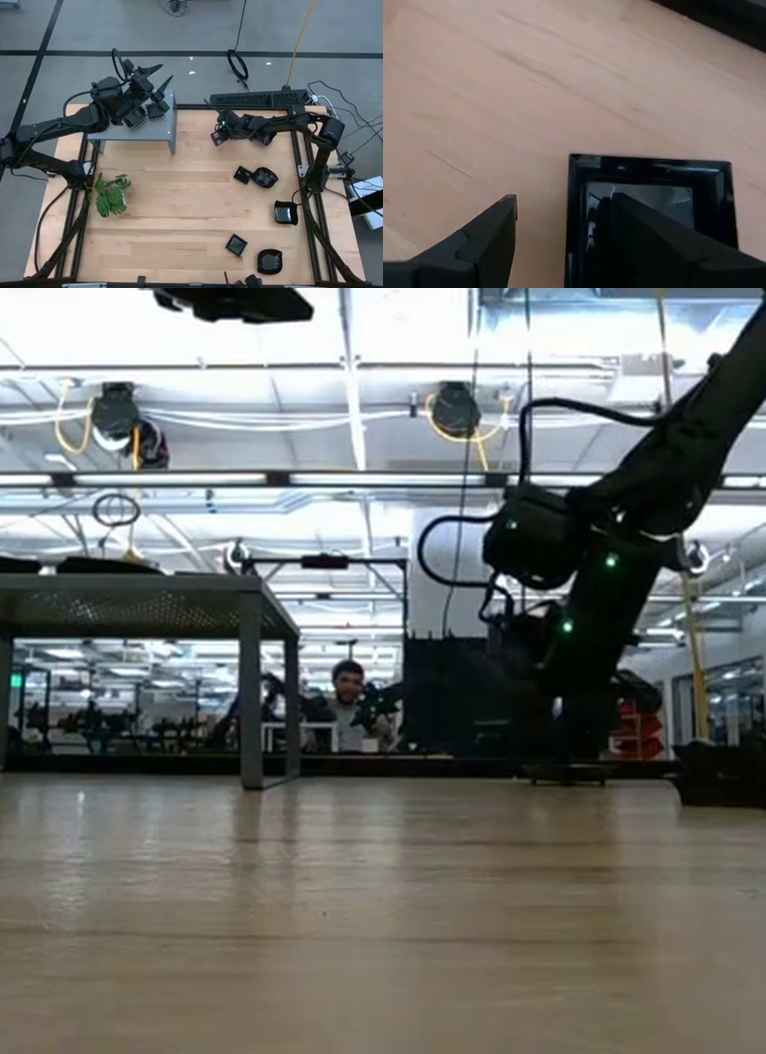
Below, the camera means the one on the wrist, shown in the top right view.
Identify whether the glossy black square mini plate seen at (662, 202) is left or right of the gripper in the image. Right.
